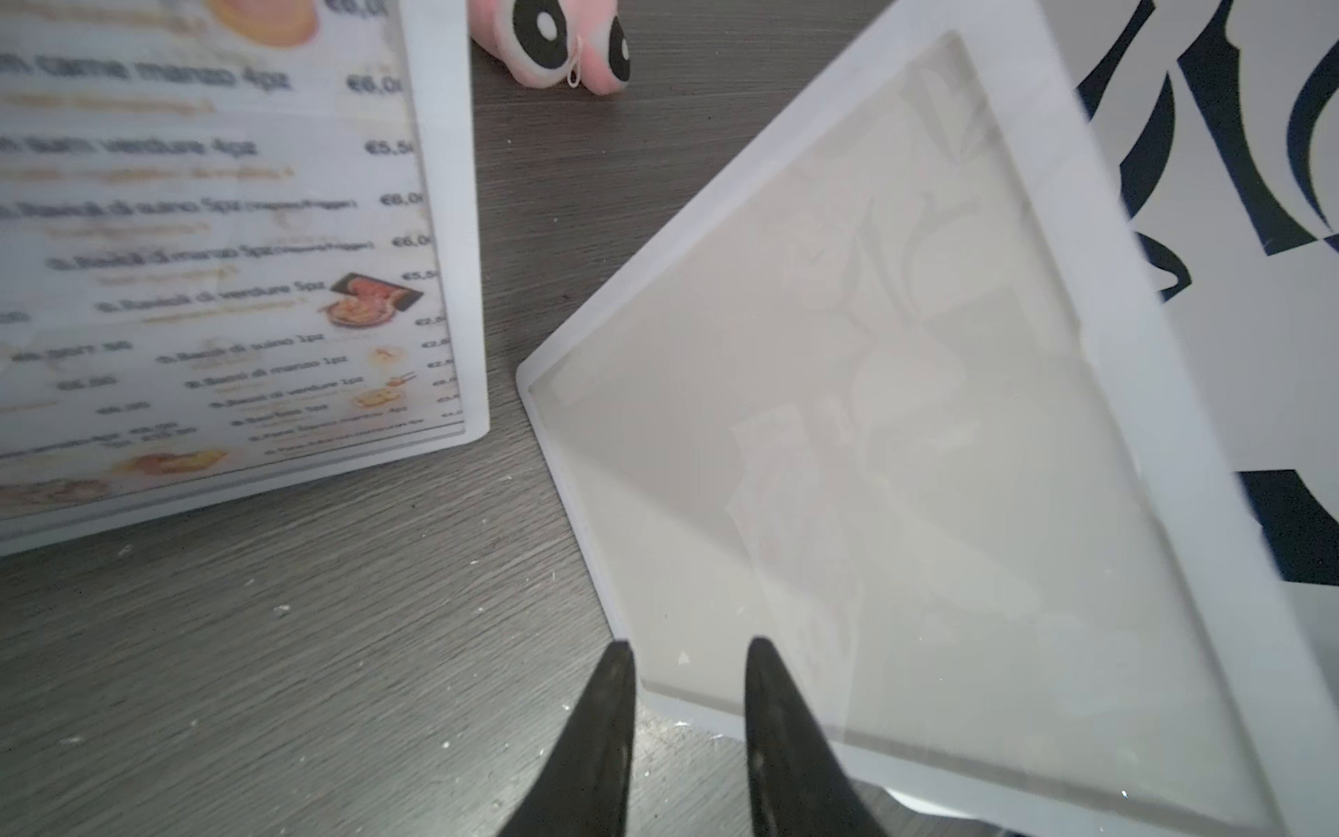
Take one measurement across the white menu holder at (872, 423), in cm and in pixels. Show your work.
Physical size ≈ 21.2 cm
Edges: (613, 629), (1191, 384)
Size in pixels = √((1191 − 613)² + (629 − 384)²) = 628 px
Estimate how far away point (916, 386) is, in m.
0.112
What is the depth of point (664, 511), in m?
0.182
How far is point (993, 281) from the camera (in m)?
0.093
